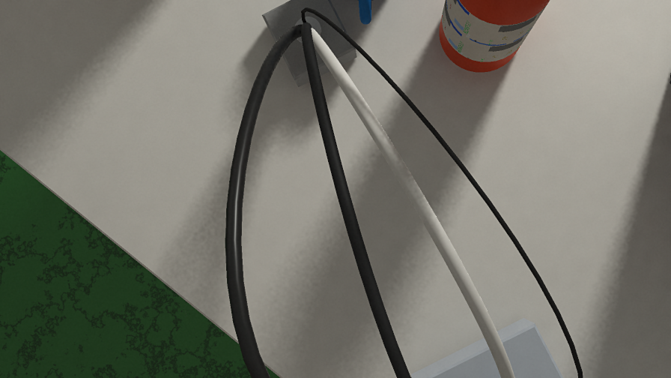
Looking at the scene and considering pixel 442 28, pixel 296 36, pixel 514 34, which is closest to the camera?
pixel 514 34

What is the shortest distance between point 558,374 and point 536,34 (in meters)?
0.30

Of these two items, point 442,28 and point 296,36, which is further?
point 442,28

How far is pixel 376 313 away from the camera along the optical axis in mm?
519

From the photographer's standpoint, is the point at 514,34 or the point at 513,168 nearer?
the point at 514,34

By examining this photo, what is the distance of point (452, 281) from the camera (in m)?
0.70

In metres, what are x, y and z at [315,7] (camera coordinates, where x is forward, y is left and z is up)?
(0.698, 0.018, 0.162)

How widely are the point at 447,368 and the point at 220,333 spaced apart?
3.415 ft

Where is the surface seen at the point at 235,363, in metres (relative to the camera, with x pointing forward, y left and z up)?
(1.610, 0.206, -0.359)

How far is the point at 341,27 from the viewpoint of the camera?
2.280ft

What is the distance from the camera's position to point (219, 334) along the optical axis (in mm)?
1617

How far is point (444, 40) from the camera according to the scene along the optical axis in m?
0.69

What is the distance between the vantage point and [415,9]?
725 mm

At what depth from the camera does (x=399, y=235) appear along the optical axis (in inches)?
27.93

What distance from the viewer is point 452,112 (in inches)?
28.16

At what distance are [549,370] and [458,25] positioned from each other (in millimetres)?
288

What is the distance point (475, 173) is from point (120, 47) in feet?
1.16

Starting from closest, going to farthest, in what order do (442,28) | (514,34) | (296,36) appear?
(514,34), (296,36), (442,28)

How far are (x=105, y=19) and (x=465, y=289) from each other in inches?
17.62

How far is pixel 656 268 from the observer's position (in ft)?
2.27

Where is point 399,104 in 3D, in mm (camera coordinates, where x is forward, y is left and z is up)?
(719, -59, 78)

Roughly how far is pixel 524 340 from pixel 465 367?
0.05 metres

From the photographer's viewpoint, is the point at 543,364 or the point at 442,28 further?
the point at 442,28
